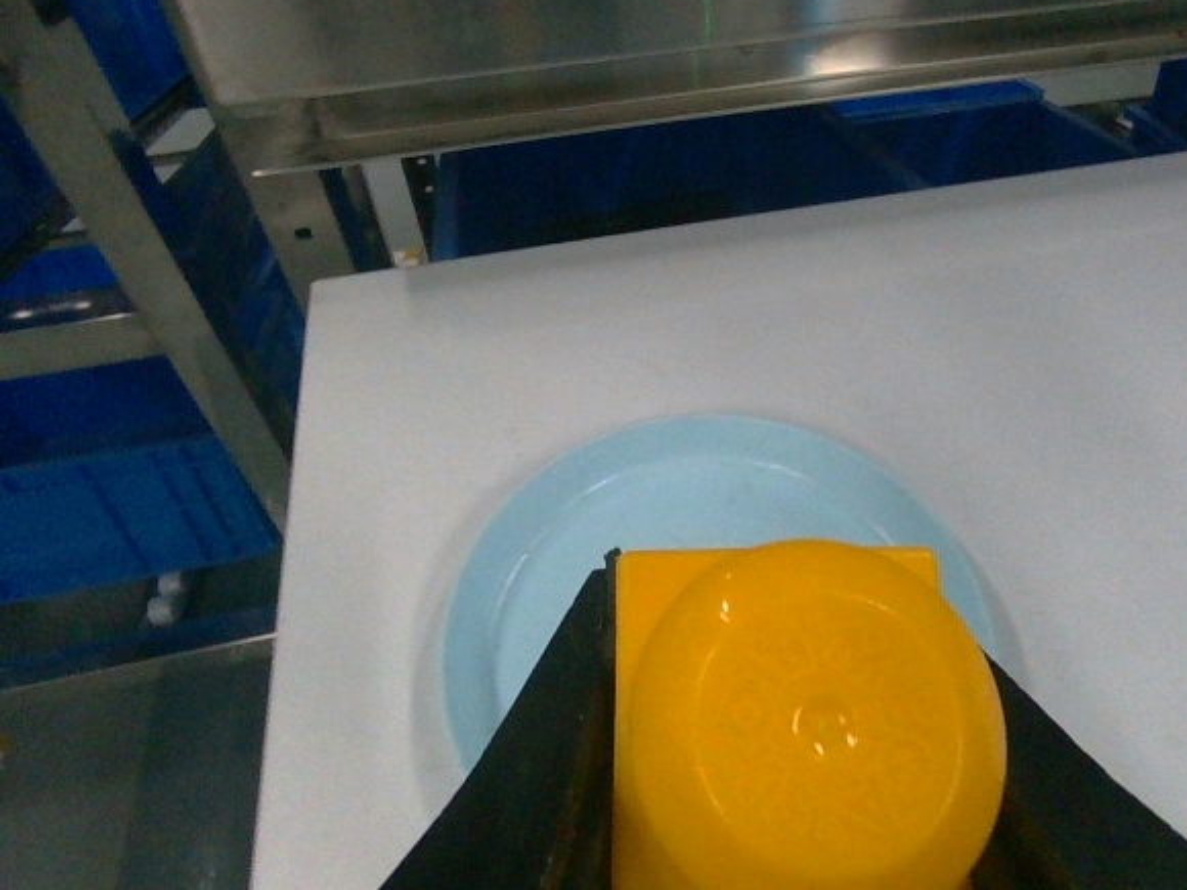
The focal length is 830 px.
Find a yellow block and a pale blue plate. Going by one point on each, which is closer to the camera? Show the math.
Yellow block: pixel (809, 719), depth ≈ 6.3 cm
Pale blue plate: pixel (678, 504), depth ≈ 31.9 cm
Compare the depths: 6.3 < 31.9
Answer: yellow block
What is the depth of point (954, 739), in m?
0.062
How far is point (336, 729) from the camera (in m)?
0.265
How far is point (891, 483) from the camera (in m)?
0.312
